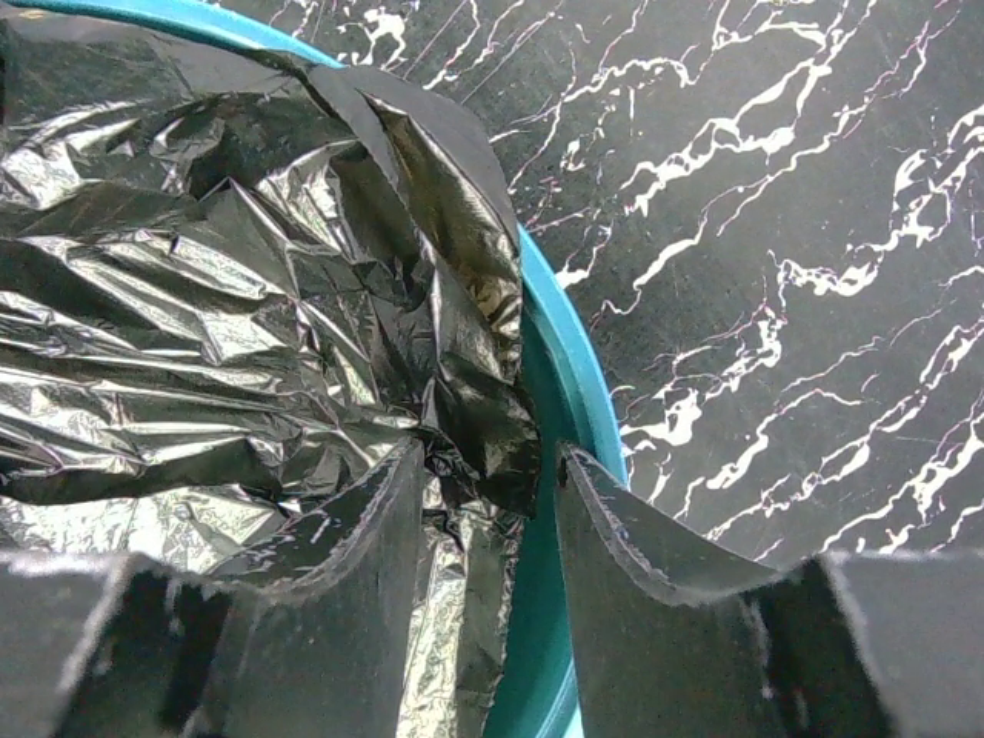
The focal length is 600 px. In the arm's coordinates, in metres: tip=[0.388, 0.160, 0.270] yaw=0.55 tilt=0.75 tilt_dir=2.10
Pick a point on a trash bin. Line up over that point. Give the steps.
Trash bin: at (548, 345)
Spot straight below the gripper: (490, 453)
Error right in the image: about 0.014 m
Error up in the image: about 0.027 m
Image right, in the arm's axes = (cos(yaw), sin(yaw)) = (cos(0.55), sin(0.55)) = (0.853, 0.523)
Image up, in the arm's axes = (-sin(yaw), cos(yaw)) = (-0.523, 0.853)
Move = error right * image right + error up * image up = 0.014 * (0.853, 0.523) + 0.027 * (-0.523, 0.853) = (-0.002, 0.030) m
New position = tip + move = (0.388, 0.160) + (-0.002, 0.030) = (0.386, 0.190) m
Length of the move = sqrt((-0.002)^2 + 0.030^2) = 0.030 m
Lined up before the move (within 0.02 m)? 0.030 >= 0.02, so no
